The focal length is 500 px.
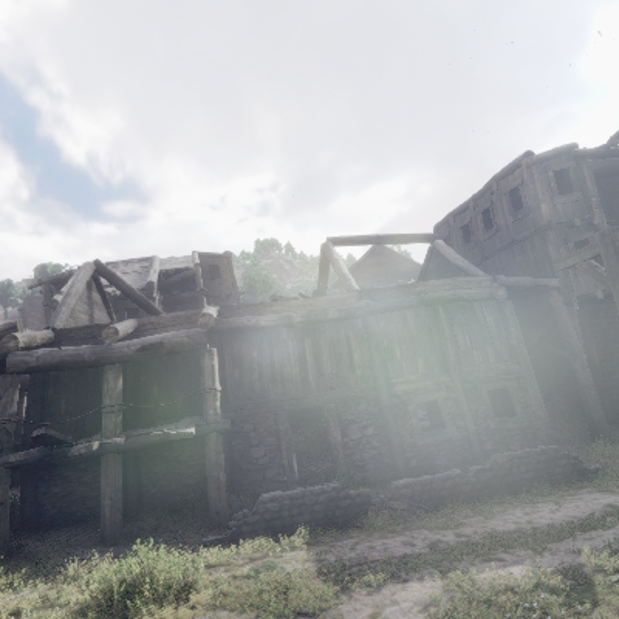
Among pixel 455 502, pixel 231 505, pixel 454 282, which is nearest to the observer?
pixel 455 502

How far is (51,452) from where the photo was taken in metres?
11.9

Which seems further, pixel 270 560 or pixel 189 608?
pixel 270 560

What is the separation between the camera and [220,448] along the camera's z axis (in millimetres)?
12311

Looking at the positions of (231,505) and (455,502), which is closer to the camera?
(455,502)

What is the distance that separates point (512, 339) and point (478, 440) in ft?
11.4

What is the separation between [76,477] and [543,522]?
1154cm

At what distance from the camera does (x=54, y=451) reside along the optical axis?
39.1ft

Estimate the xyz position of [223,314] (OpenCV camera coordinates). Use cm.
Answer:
(-250, 13, 1507)

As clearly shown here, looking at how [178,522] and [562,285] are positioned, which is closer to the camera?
[178,522]

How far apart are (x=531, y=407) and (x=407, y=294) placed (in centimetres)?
539

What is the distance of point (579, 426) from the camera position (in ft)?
57.9

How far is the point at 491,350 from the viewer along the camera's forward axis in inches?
621

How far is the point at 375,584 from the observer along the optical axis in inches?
286

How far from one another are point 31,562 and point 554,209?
18.4m

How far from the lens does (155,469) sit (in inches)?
558

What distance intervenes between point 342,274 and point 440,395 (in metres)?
5.36

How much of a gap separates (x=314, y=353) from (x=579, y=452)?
28.8 feet

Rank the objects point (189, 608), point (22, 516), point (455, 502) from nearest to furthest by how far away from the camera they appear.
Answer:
point (189, 608)
point (455, 502)
point (22, 516)

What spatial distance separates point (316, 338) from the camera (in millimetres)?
15325

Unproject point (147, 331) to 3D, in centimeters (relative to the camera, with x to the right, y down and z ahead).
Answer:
(-460, 62, 1476)

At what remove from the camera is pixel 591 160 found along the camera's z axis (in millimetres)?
17993

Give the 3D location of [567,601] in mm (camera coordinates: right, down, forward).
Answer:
(3343, 3754, 6311)
